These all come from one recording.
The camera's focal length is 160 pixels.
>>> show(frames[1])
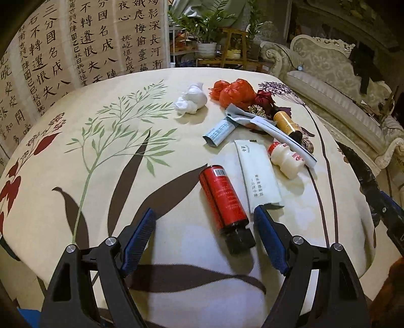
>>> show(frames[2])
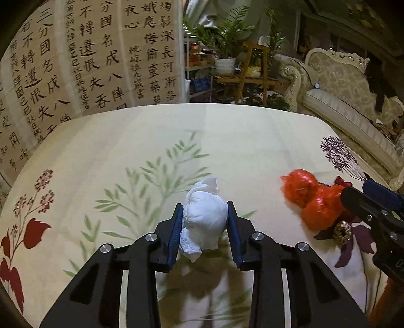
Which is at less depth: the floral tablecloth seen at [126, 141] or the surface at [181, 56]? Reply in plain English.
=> Of the floral tablecloth seen at [126, 141] and the surface at [181, 56], nearest the camera position is the floral tablecloth seen at [126, 141].
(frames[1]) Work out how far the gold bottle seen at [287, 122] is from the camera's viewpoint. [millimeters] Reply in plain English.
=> The estimated depth of the gold bottle seen at [287, 122] from the camera is 180 mm.
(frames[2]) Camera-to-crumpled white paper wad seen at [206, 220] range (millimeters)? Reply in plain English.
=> As far as I can tell, the crumpled white paper wad seen at [206, 220] is 89 mm from the camera.
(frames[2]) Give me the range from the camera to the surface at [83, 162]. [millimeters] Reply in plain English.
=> The surface at [83, 162] appears at a camera distance of 193 mm.
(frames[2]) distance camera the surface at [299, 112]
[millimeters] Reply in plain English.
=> Along the camera's viewing axis, the surface at [299, 112] is 1256 mm out.
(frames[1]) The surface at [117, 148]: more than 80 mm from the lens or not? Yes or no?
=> yes
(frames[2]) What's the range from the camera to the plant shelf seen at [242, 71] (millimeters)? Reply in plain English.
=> Seen from the camera, the plant shelf seen at [242, 71] lies at a depth of 904 mm.
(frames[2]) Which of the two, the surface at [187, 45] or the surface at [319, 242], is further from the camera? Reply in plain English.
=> From the camera's viewpoint, the farther of the surface at [187, 45] and the surface at [319, 242] is the surface at [187, 45].
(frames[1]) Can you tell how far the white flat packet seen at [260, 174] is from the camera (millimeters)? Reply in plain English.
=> From where the picture was taken, the white flat packet seen at [260, 174] is about 140 mm away.
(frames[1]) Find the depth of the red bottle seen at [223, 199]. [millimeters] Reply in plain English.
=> From where the picture was taken, the red bottle seen at [223, 199] is about 112 mm away.
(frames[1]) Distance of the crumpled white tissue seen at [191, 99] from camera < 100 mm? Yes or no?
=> no
